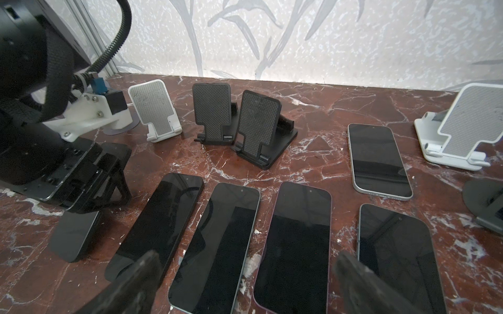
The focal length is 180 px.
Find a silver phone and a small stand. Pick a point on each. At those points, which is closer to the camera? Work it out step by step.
Silver phone: pixel (379, 160), depth: about 28.0 cm
Small stand: pixel (158, 108), depth: about 34.6 cm
Compare the depths: 28.0 < 34.6
Closer: silver phone
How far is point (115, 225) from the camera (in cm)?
25.1
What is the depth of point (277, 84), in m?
0.497
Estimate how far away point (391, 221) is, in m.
0.216
